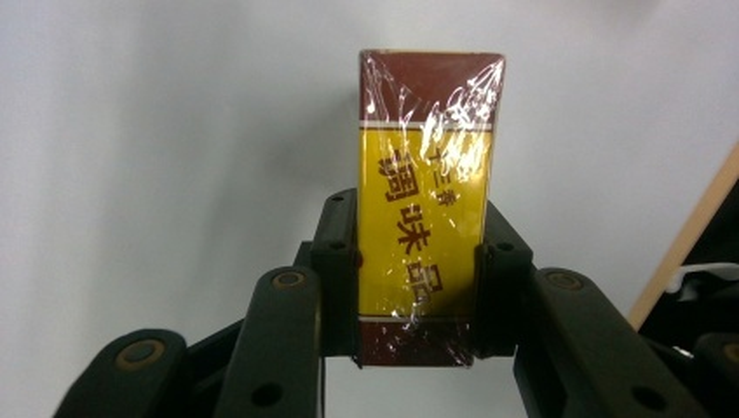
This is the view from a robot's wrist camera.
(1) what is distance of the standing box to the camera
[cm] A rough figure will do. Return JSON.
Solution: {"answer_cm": 8}
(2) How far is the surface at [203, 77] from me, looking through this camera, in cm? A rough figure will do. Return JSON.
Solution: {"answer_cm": 18}
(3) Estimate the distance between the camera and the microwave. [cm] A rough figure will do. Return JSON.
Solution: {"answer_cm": null}
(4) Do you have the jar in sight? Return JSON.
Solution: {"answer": false}
